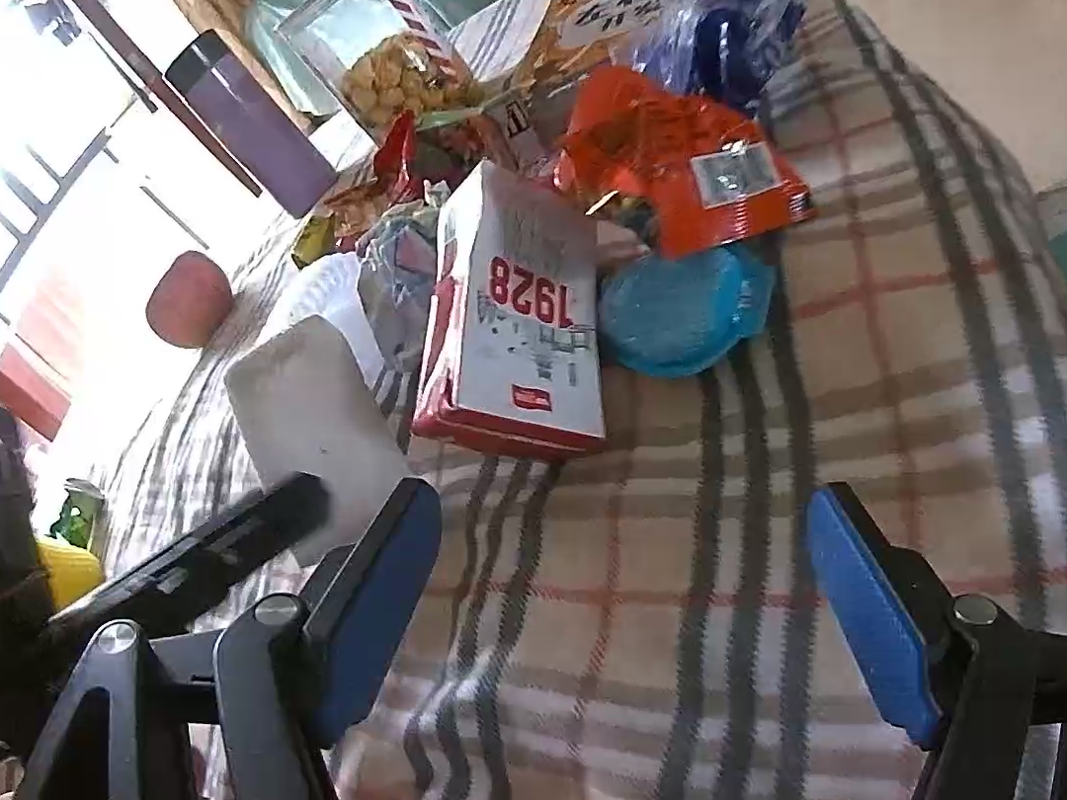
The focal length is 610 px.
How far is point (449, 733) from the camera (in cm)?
13.6
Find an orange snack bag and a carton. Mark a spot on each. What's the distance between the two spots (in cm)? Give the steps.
Orange snack bag: at (676, 162), depth ≈ 16.5 cm
Carton: at (516, 322), depth ≈ 16.5 cm
Gap in the image plane ≈ 6.3 cm
Depth gap = 16.5 − 16.5 = 0.0 cm
Distance = √(gap in the image plane² + depth gap²) = √(6.3² + 0.0²) = 6.3 cm
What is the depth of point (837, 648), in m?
0.111
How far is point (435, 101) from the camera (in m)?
0.395
